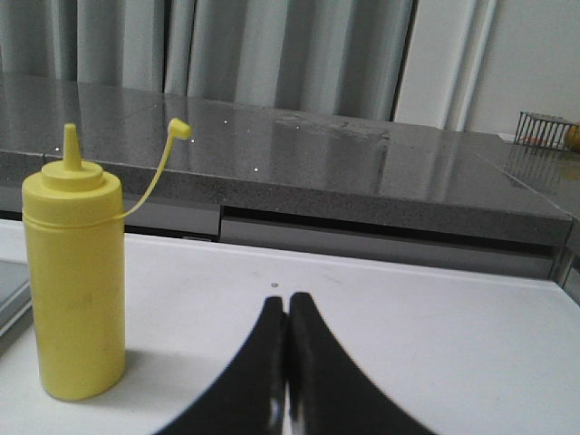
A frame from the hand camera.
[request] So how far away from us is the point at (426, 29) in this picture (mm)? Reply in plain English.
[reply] 1065 mm from the camera.
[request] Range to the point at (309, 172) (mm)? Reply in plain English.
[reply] The depth is 631 mm.
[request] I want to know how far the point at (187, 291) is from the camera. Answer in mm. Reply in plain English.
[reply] About 492 mm from the camera.
